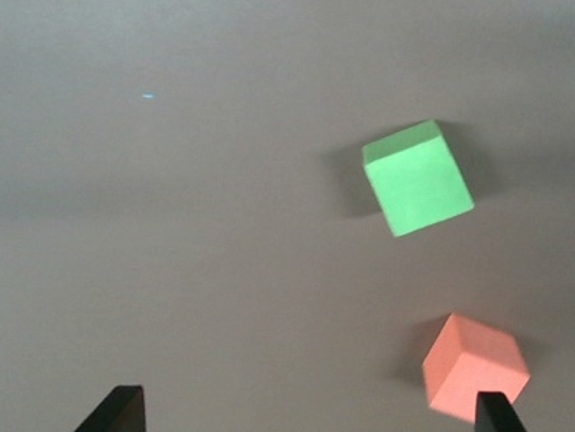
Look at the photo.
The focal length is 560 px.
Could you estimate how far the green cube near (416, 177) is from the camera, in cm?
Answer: roughly 38.6 centimeters
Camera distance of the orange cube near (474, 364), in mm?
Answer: roughly 439 millimeters
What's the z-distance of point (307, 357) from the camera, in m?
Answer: roughly 0.523 meters
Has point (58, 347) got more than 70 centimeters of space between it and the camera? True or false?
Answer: false
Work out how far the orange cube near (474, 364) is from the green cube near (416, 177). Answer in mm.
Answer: roughly 167 millimeters
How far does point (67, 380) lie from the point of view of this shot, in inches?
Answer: roughly 22.2 inches
